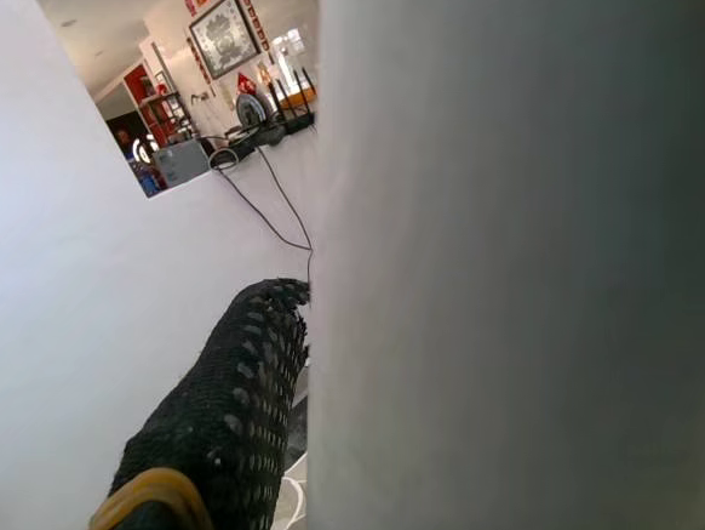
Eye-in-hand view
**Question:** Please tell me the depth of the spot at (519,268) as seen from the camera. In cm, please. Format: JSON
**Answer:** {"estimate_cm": 4.4}

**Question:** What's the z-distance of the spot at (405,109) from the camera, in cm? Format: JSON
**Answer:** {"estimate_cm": 5.0}

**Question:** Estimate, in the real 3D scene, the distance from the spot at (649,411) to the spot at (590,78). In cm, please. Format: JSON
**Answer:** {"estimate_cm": 3.3}

